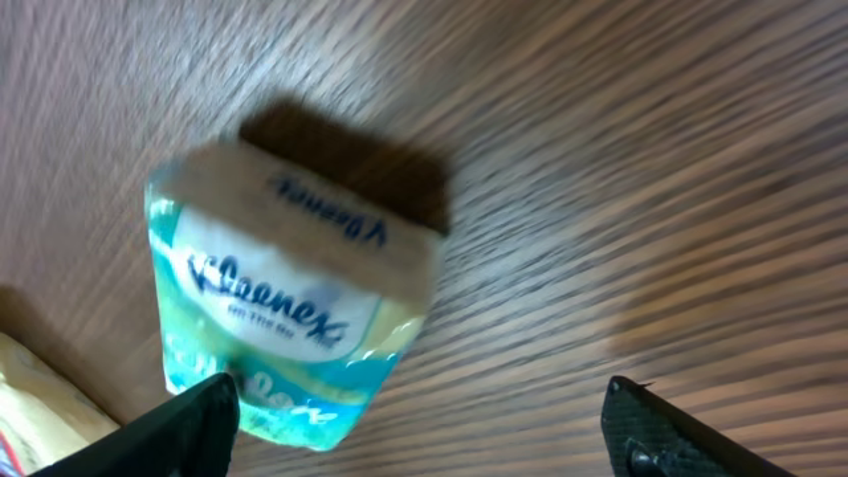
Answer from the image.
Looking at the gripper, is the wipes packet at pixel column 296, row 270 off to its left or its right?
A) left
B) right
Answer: A
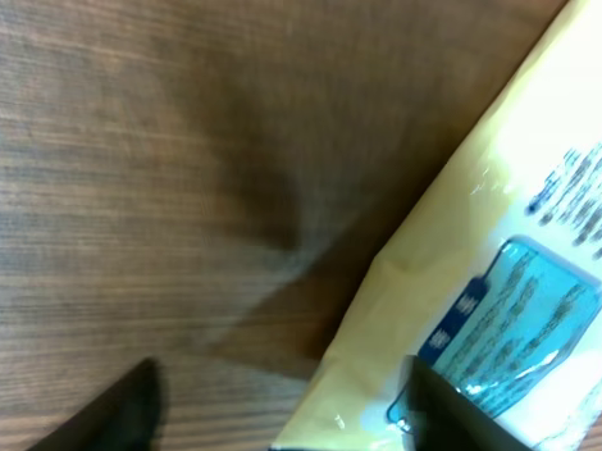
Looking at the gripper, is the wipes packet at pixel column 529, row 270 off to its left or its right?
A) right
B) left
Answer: A
